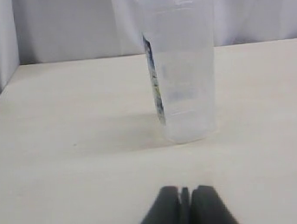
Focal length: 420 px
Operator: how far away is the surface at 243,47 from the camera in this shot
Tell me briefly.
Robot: Somewhere near 66.5 centimeters.
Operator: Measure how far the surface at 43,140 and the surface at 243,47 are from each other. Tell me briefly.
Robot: roughly 34.1 centimeters
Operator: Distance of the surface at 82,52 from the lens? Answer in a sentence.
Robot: I'd say 68.3 centimeters.
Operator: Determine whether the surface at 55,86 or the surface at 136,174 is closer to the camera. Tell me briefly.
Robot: Going with the surface at 136,174.
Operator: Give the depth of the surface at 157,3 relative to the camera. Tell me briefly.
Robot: Maybe 38.3 centimeters.
